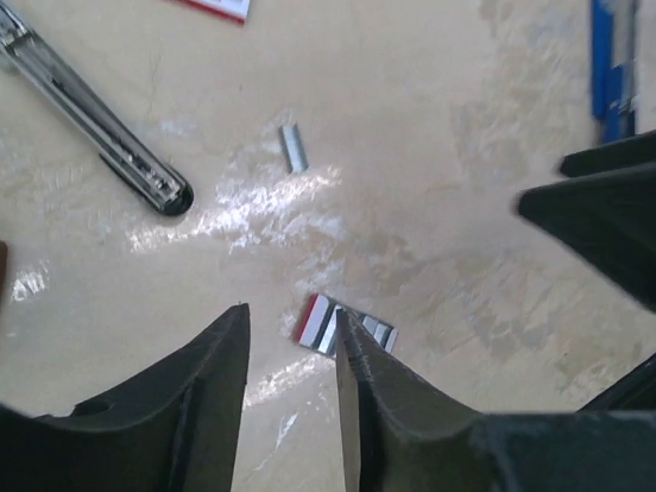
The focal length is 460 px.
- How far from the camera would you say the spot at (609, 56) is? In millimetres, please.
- approx. 470 millimetres
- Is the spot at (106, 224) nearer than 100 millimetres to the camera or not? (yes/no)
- no
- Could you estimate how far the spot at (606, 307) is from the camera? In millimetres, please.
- approx. 450 millimetres
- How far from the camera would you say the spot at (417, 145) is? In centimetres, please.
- approx. 39.2 centimetres
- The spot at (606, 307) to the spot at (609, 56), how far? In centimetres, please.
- approx. 25.3 centimetres
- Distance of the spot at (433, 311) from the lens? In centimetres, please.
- approx. 37.9 centimetres
